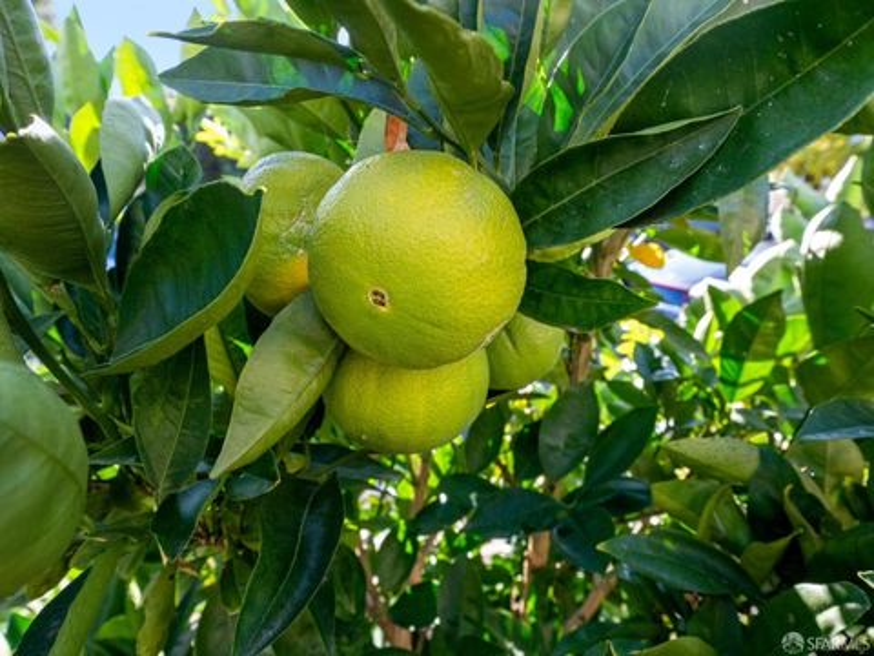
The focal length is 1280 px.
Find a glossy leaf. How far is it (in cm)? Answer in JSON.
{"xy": [275, 81], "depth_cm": 46.8}
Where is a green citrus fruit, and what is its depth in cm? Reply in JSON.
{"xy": [416, 259], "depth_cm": 41.6}
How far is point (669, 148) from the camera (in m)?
0.42
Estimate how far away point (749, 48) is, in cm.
41.7
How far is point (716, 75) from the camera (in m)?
0.42
